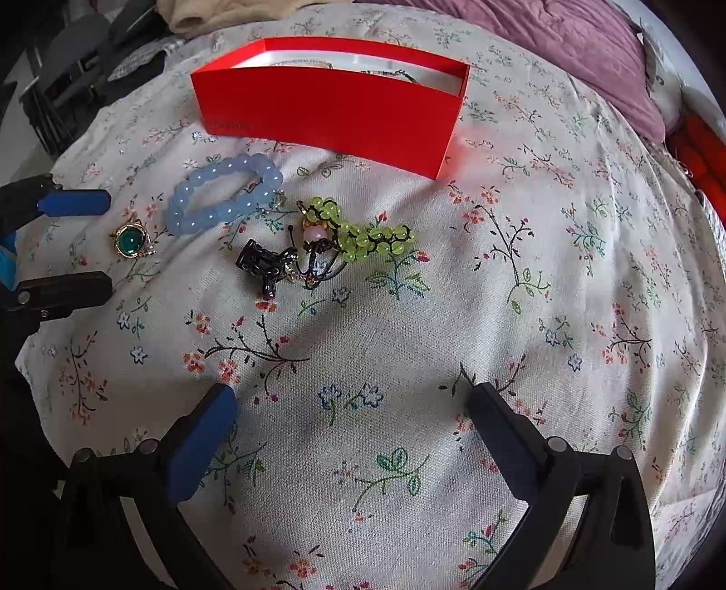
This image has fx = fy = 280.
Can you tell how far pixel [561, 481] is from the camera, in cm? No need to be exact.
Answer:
That's 5 cm.
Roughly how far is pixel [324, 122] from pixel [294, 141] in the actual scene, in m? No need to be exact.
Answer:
The distance is about 0.03 m.
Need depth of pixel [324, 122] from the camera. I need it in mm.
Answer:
That's 139 mm.
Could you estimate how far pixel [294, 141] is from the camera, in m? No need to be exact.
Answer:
About 0.16 m from the camera.
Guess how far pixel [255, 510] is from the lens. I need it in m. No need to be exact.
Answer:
0.08 m, roughly.
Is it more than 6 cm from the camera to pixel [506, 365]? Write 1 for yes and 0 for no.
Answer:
1
